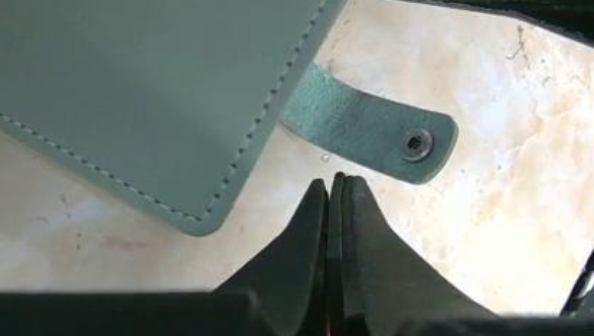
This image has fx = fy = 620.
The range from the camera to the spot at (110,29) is 120mm.
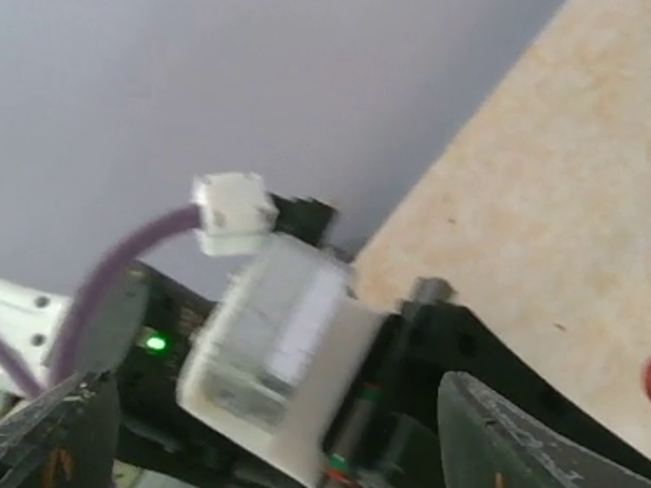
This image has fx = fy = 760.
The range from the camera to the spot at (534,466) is 94mm.
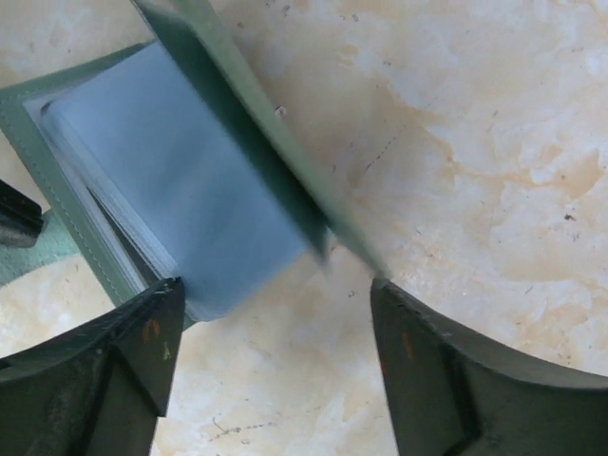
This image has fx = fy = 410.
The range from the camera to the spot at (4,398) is 52mm.
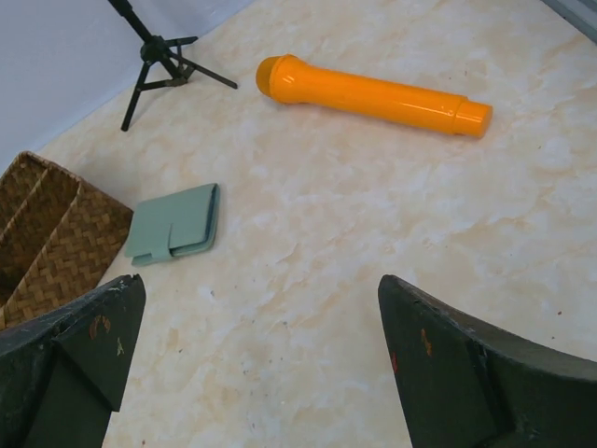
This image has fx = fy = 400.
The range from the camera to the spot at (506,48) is 367mm.
